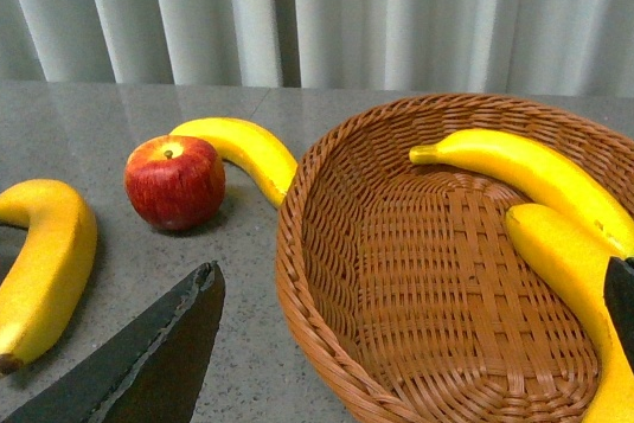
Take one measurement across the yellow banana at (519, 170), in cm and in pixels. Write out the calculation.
Real size: about 15.9 cm
Edges: (445, 139), (633, 220)
Apparent size = sqrt((633 - 445)^2 + (220 - 139)^2) = 205 px
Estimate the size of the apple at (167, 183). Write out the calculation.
Real size: about 7.1 cm
Edges: (125, 183), (224, 183)
Apparent size = 224 - 125 = 99 px
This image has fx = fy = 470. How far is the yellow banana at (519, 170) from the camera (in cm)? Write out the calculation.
Depth = focal length * real size / apparent size = 470 * 15.9 / 205 = 36.5 cm
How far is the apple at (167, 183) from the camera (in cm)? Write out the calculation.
Depth = focal length * real size / apparent size = 470 * 7.1 / 99 = 33.7 cm
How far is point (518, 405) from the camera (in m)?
0.234
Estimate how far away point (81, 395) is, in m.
0.063
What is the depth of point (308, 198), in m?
0.304
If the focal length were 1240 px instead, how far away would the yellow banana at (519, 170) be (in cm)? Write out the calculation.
Depth = focal length * real size / apparent size = 1240 * 15.9 / 205 = 96.2 cm
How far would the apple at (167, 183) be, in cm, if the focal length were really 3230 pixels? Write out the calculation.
Depth = focal length * real size / apparent size = 3230 * 7.1 / 99 = 231.6 cm
